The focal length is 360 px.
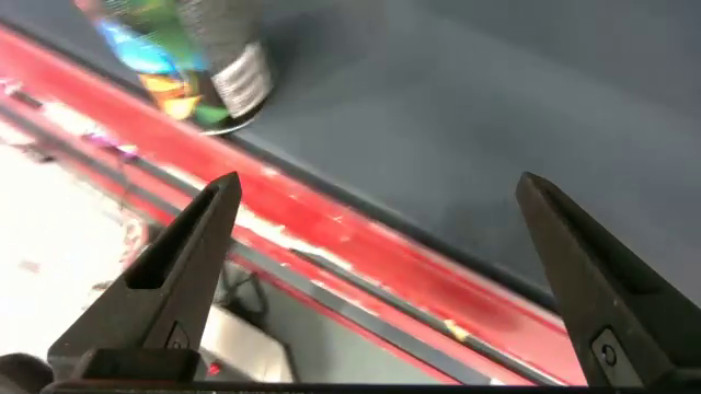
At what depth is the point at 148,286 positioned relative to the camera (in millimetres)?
83

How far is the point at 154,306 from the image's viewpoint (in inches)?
2.94

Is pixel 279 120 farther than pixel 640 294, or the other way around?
pixel 279 120

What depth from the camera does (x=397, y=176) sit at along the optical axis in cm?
19.7

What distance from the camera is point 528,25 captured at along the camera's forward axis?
0.770 feet

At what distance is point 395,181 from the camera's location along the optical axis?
7.72 inches

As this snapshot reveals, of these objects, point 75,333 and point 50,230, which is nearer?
point 75,333

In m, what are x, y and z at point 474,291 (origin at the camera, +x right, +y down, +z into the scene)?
(0.064, 0.050, 0.183)

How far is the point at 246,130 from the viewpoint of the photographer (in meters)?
0.207

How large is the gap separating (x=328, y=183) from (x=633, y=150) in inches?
6.99

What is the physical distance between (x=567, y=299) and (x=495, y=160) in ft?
0.390

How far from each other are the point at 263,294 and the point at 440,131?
0.910m

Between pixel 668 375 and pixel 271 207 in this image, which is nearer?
pixel 668 375

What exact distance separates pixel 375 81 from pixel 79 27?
8.27 inches

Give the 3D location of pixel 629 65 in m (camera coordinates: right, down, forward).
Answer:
(0.178, -0.083, 0.227)

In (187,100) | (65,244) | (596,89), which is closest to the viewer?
(187,100)

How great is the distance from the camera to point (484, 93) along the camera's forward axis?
217 mm

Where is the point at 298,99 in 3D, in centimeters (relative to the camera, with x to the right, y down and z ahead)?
(-3.0, -5.7, 21.4)

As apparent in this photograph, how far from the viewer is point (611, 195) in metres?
0.196

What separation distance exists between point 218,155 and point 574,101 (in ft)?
0.712

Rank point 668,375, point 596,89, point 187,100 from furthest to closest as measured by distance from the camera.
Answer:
point 596,89
point 187,100
point 668,375

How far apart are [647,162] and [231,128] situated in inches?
9.34

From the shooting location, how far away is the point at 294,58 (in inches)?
8.81
